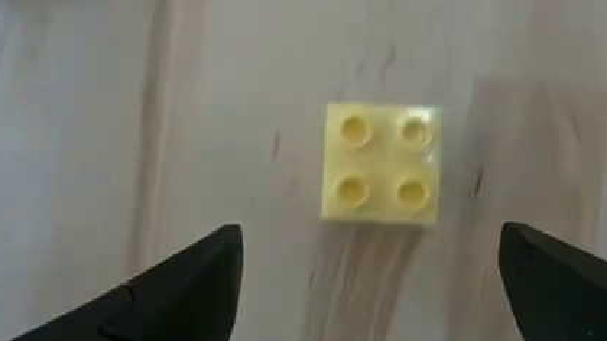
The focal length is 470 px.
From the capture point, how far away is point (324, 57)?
0.15 meters

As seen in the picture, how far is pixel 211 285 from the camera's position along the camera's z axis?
86mm

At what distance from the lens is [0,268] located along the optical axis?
154 mm

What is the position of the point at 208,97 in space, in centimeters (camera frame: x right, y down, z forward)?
(-3.0, -2.3, 14.9)

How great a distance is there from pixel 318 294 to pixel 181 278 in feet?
0.25

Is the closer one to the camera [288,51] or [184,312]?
[184,312]

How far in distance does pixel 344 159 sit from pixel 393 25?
5.0cm

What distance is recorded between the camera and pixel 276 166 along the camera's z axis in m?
0.15

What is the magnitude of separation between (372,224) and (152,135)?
0.245 feet

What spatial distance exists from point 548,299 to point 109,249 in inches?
4.95

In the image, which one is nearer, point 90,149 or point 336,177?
point 336,177

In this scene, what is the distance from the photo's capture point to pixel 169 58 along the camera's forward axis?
150mm

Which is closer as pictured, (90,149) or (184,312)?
(184,312)

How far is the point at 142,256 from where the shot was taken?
15.0 centimetres

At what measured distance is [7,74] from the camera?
0.15m

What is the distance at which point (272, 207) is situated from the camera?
0.15m

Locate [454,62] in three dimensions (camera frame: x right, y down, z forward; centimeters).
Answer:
(4.8, -3.4, 14.4)

